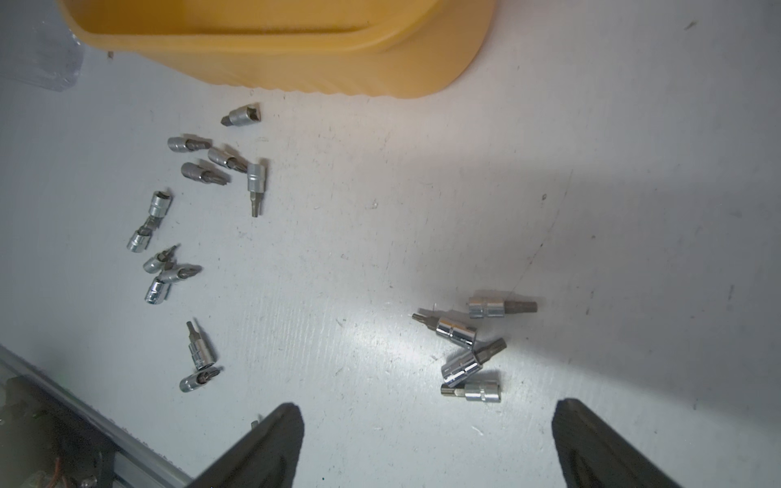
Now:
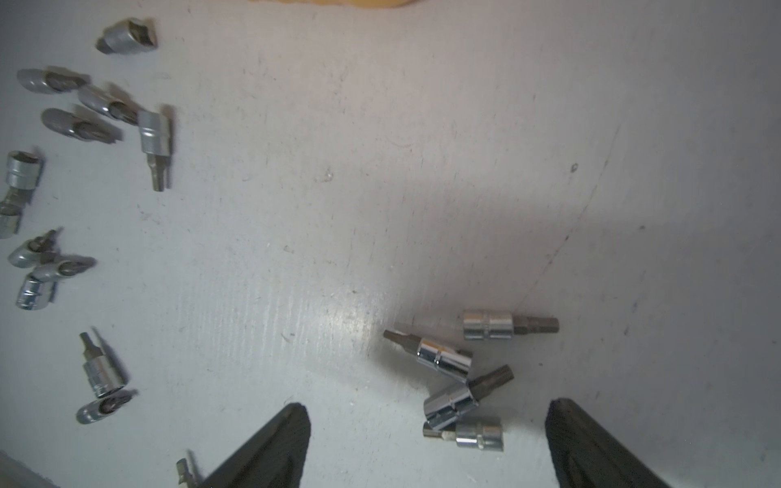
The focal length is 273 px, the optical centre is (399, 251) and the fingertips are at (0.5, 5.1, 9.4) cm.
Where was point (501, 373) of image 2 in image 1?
[497, 344]
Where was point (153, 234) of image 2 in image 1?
[246, 247]
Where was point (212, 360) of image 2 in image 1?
[283, 341]
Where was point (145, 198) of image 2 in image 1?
[243, 222]
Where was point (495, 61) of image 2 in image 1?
[488, 129]
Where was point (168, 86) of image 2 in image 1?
[266, 145]
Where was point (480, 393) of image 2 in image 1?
[482, 358]
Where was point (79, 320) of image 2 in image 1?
[185, 312]
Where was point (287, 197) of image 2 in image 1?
[345, 220]
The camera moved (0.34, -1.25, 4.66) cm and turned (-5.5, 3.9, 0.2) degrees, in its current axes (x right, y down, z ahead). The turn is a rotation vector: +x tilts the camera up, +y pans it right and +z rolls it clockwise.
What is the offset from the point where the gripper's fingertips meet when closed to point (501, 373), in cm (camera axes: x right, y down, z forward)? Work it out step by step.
Match in image 1: (497, 344)
Lens distortion: small
Corrected for the turn = (497, 344) rotated by (5.5, -3.9, -0.2) degrees = (474, 314)
Parallax in y = 314 - 373 = -59 px
Pixels from centre = 314 - 251 = 63 px
Depth = (focal length * move down - pixels from centre * move ahead) / parallax = (273 * (-1.25) - 63 * 4.66) / (-59) = (-341.25 - 293.58) / (-59) = -634.83 / (-59) = 10.8 cm
Right of the camera: about 4.0 cm
Down from the camera: about 4.5 cm
Offset = (right, down, depth) - fingertips = (4.0, 4.5, 10.8) - (0.5, 5.1, 9.4) = (3.5, -0.6, 1.4) cm
If I closed now, would that point be between the fingertips? no
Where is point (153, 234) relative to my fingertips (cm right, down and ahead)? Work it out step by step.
Match in image 1: (246, 247)
Lens distortion: small
Corrected for the turn = (246, 247) rotated by (5.5, -3.9, -0.2) degrees = (219, 221)
Parallax in x = 219 - 153 = 66 px
Pixels from centre = 219 - 399 = -180 px
Depth = (focal length * move right - pixels from centre * move ahead) / parallax = (273 * 0.34 - (-180) * 4.66) / 66 = (92.82 - (-838.8)) / 66 = 931.62 / 66 = 14.1 cm
Right of the camera = (x - centre x) * depth / focal length = (153 - 399) * 14.1 / 273 = -12.7 cm
Down from the camera = (y - centre y) * depth / focal length = (234 - 251) * 14.1 / 273 = -0.9 cm
Offset = (right, down, depth) - fingertips = (-12.7, -0.9, 14.1) - (0.5, 5.1, 9.4) = (-13.2, -6.0, 4.7) cm
If I closed now, would that point be between the fingertips? no
